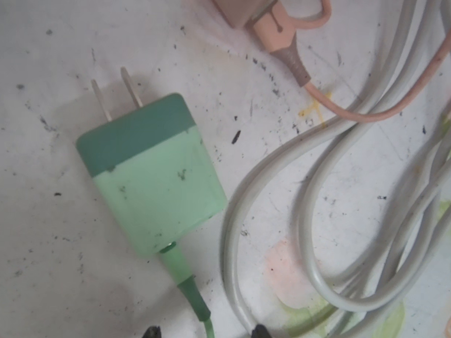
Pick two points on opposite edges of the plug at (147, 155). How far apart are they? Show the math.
Physical size ~ 4.1 cm
Edge pixels: (93, 182), (198, 130)
Size in the image = sqrt((198 - 93)**2 + (182 - 130)**2) = 117 px
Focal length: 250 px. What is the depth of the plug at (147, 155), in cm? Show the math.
Depth = focal length * physical size / size in the image = 250 * 4.1 / 117 = 8.8 cm
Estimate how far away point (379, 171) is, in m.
0.16
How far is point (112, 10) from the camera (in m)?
0.10
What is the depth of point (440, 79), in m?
0.18
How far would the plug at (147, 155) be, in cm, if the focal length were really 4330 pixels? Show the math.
Depth = focal length * physical size / size in the image = 4330 * 4.1 / 117 = 151.7 cm
